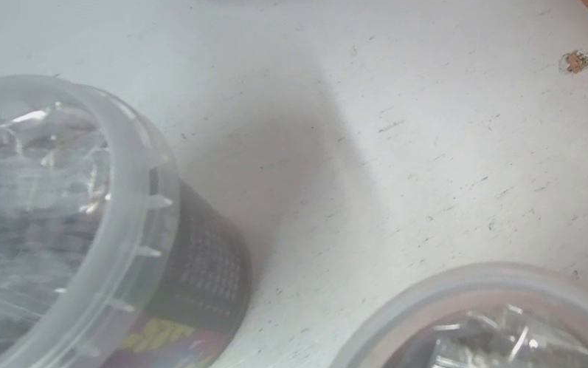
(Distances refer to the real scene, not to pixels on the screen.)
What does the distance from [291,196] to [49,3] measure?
15.0 cm

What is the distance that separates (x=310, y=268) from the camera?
0.555 feet

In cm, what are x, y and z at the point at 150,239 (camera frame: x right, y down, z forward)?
(-2.7, 1.0, 12.0)

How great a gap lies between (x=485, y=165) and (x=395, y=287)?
0.048m

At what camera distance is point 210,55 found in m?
0.215

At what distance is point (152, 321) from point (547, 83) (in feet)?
0.453

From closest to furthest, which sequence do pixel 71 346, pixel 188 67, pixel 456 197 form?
pixel 71 346, pixel 456 197, pixel 188 67

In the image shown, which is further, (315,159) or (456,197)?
(315,159)

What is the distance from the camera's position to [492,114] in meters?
0.165

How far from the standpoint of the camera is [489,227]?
153mm

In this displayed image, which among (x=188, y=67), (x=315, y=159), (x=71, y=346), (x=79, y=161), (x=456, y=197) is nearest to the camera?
(x=71, y=346)

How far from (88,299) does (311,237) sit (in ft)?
0.243

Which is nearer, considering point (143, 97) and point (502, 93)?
point (502, 93)

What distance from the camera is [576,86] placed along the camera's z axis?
0.157 meters

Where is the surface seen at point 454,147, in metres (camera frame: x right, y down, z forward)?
(0.056, -0.011, 0.166)

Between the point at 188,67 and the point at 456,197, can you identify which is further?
the point at 188,67

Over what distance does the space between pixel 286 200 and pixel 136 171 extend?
0.066 m

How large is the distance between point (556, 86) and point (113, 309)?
0.473ft

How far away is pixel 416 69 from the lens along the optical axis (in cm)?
18.2

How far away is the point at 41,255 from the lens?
12.8 cm

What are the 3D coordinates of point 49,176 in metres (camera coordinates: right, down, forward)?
(-0.051, -0.003, 0.135)

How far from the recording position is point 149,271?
120 mm

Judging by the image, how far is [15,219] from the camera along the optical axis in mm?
133
